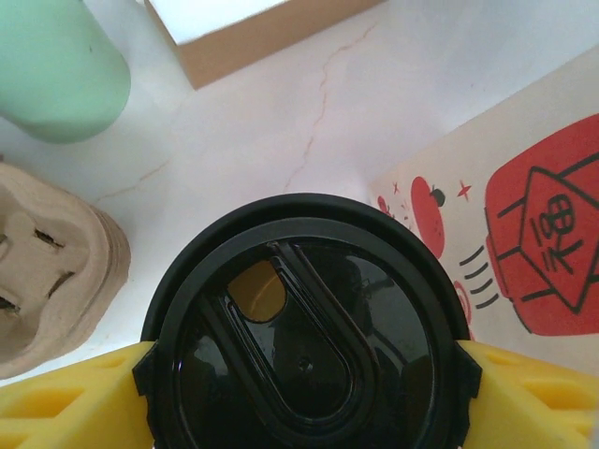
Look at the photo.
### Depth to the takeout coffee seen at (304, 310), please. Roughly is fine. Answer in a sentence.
That's 4 in.

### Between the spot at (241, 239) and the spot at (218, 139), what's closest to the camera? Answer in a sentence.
The spot at (241, 239) is closest.

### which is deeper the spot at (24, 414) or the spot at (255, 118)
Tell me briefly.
The spot at (255, 118), by depth.

